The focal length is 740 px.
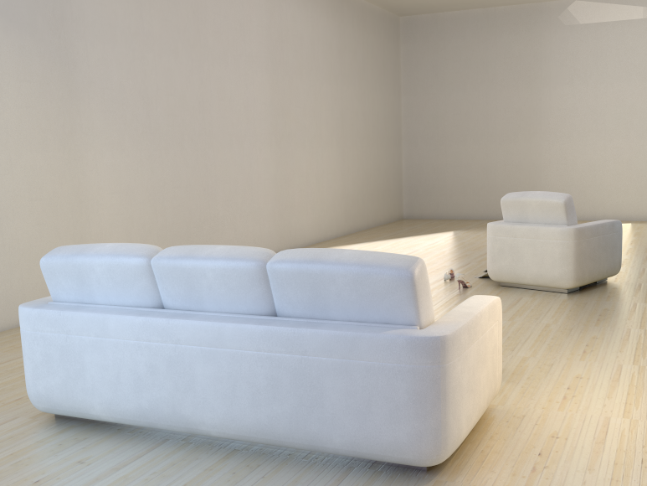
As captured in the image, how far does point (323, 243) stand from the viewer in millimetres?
10359

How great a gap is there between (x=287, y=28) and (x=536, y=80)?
4.91 m

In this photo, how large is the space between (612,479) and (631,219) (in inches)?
400

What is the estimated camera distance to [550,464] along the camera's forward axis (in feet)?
9.41

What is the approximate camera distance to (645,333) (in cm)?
482

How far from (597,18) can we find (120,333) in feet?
35.5

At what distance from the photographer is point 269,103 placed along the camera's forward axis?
9.15 m

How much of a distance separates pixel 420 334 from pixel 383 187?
1010cm

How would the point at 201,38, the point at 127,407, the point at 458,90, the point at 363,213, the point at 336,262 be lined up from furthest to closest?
the point at 458,90
the point at 363,213
the point at 201,38
the point at 127,407
the point at 336,262

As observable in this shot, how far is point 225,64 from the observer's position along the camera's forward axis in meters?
8.26

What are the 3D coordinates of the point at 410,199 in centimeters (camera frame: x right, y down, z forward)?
(160, -80, 1357)

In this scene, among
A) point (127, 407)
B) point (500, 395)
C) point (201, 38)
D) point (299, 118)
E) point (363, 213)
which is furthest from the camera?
point (363, 213)

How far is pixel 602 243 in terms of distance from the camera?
20.8ft

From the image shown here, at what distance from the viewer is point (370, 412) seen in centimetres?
281

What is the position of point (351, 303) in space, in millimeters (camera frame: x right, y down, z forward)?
(112, 239, 2908)

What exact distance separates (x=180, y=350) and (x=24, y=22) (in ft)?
12.3

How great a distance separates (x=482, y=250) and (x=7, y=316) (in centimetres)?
550

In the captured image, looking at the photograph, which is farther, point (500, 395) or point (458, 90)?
point (458, 90)

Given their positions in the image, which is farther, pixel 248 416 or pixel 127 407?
pixel 127 407

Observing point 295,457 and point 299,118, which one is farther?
point 299,118

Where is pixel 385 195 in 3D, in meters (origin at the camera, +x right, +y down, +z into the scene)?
(1.07, -0.81, 12.78)

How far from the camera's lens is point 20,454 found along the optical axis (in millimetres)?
3222

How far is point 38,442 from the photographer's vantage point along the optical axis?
336 centimetres
